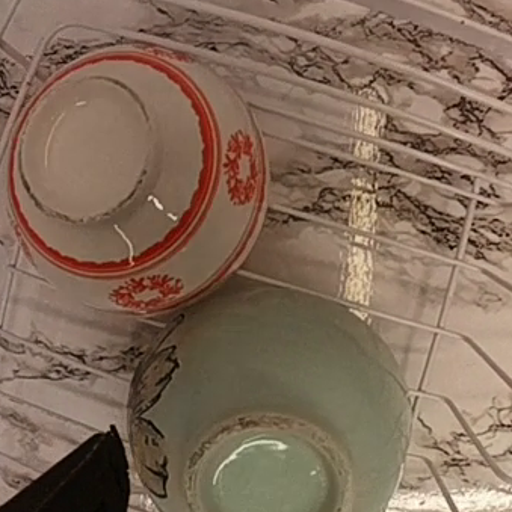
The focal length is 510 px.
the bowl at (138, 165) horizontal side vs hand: left
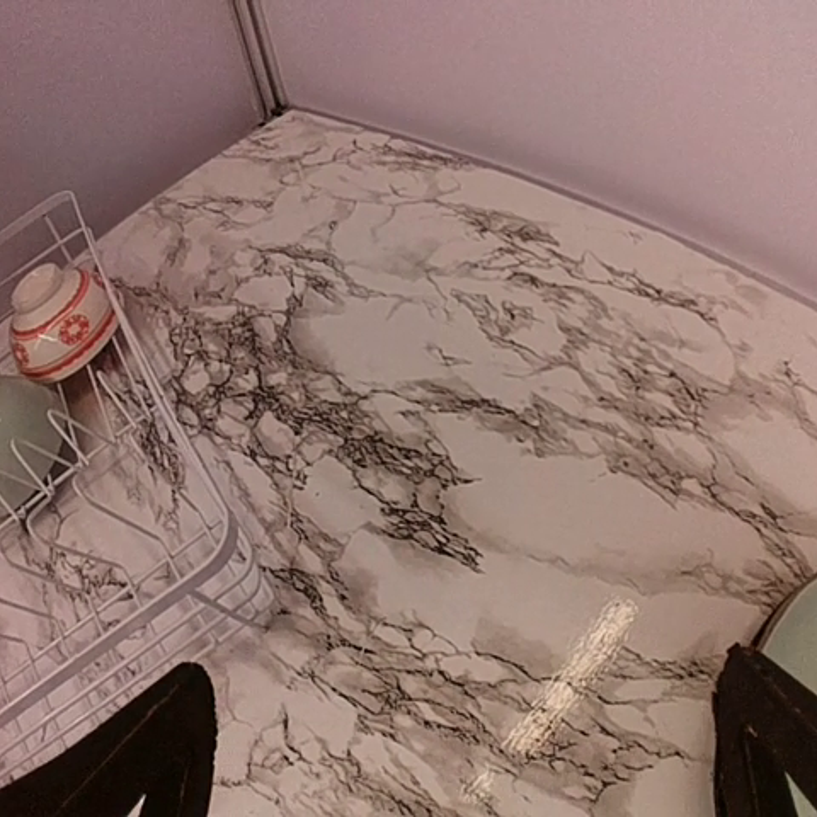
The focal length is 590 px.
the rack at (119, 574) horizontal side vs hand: left
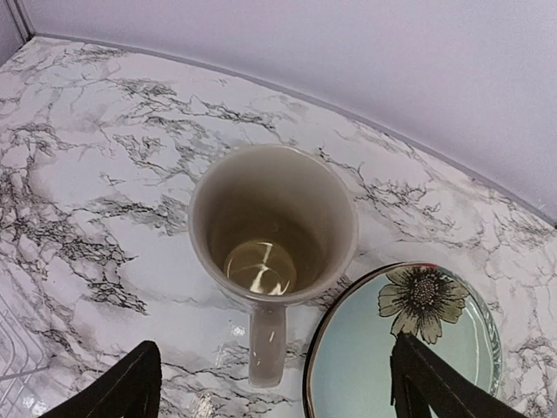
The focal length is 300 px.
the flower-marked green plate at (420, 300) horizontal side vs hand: right
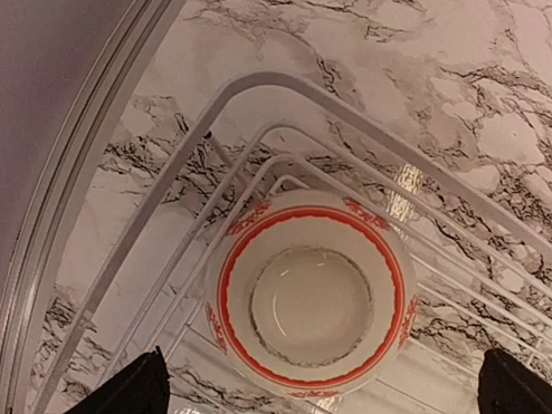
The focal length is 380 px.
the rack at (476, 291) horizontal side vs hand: right
